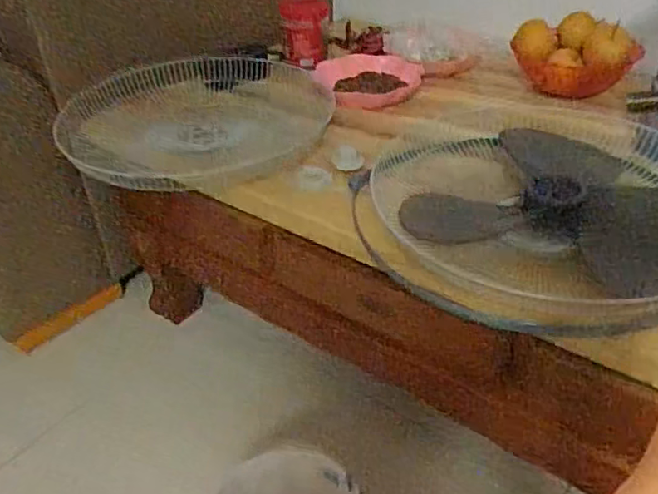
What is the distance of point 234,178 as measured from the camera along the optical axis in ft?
3.256

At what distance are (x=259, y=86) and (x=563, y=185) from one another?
0.681 metres

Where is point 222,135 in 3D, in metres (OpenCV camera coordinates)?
(-0.187, -0.195, 1.072)

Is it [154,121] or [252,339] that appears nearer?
[154,121]

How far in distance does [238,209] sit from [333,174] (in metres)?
0.155

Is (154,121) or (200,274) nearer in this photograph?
(154,121)

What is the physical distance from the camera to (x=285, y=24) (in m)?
1.311

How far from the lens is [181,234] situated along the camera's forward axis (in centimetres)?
122.3

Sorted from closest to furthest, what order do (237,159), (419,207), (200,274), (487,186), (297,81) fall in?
(419,207)
(487,186)
(237,159)
(297,81)
(200,274)

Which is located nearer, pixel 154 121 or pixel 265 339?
pixel 154 121

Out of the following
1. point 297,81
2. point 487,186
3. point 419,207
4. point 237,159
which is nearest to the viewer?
point 419,207

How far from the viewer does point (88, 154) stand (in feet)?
3.227

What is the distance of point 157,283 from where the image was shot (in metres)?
1.365

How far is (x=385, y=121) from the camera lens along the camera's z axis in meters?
1.048

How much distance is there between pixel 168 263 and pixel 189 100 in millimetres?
359

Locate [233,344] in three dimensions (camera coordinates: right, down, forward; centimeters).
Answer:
(-23.3, 23.9, 149.9)

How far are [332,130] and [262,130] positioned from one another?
6.12 inches

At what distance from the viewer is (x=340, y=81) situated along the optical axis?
1.181 meters

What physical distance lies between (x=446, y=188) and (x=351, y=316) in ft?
0.815

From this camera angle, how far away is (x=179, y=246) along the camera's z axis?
132.0 cm

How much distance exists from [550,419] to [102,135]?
2.694 ft

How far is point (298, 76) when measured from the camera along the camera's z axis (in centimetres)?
125.4

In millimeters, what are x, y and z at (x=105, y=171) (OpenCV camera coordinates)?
(-356, -119, 976)
